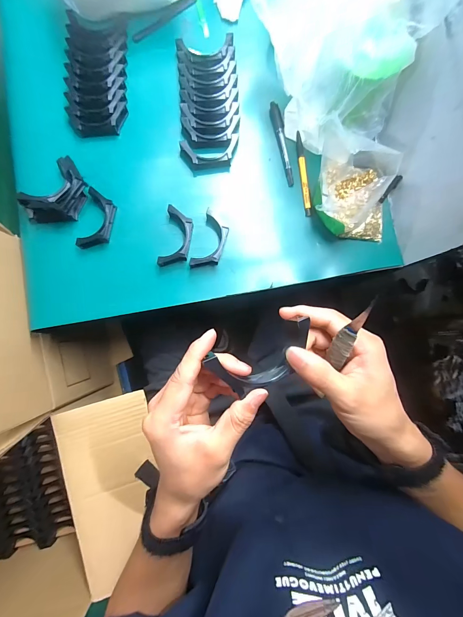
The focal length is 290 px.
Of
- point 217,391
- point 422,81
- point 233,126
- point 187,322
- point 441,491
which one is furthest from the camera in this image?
point 187,322

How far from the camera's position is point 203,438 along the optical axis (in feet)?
0.723

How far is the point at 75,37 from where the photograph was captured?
1.537 ft

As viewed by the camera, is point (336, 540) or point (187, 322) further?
point (187, 322)

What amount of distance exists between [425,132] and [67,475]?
0.734 metres

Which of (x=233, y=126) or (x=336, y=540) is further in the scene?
(x=233, y=126)

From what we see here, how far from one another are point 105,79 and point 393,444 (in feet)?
2.029

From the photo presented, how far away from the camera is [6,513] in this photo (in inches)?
25.77

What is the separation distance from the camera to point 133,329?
90.3cm

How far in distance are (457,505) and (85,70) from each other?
754mm

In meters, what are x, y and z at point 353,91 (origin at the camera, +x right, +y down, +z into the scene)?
(0.147, -0.261, 0.348)

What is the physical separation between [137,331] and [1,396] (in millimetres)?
505

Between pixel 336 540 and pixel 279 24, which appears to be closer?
pixel 336 540

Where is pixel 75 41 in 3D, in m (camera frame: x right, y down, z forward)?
(-0.251, -0.431, 0.465)

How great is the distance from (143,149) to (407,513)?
58.5 cm

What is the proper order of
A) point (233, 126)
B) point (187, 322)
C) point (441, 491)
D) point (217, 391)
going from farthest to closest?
point (187, 322) > point (233, 126) > point (441, 491) > point (217, 391)

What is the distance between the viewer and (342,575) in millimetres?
248

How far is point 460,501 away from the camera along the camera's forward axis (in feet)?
0.955

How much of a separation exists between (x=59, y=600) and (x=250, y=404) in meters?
0.771

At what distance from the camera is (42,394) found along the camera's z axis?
476 mm

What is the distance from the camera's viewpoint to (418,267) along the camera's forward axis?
102.5 centimetres

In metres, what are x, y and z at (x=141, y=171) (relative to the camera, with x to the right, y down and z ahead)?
(-0.146, -0.221, 0.466)

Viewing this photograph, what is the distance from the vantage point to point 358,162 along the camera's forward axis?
451mm
